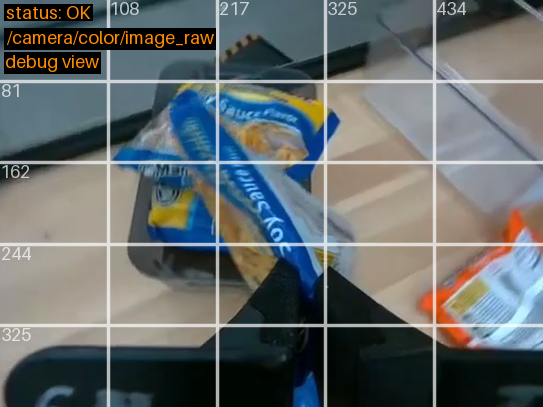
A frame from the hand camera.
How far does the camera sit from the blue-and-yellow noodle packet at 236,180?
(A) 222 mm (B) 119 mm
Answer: B
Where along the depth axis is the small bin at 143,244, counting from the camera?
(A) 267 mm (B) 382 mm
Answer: A
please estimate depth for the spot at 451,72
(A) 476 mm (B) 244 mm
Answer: A
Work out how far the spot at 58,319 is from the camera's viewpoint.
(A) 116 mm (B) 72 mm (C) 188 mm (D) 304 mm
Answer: D
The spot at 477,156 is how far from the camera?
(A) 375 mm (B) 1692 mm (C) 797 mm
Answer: A
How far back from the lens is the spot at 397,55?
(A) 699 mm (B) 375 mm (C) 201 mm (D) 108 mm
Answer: B
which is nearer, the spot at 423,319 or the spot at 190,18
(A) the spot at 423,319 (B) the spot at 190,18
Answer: A
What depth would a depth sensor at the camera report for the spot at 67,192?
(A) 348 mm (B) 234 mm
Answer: A
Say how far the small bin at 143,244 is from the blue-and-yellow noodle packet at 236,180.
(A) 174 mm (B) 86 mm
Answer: A
